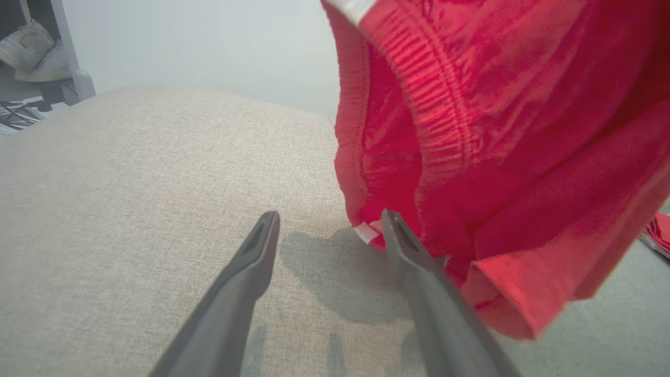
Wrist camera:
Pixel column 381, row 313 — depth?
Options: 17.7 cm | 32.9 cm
17.7 cm
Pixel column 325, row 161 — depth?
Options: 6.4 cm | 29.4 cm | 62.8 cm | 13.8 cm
29.4 cm
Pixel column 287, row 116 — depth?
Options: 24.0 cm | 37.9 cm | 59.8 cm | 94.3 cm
37.9 cm
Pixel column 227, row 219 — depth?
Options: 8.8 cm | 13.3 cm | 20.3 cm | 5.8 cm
20.3 cm
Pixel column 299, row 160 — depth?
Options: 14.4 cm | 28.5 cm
28.5 cm
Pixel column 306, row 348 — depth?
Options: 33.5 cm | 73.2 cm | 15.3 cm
15.3 cm
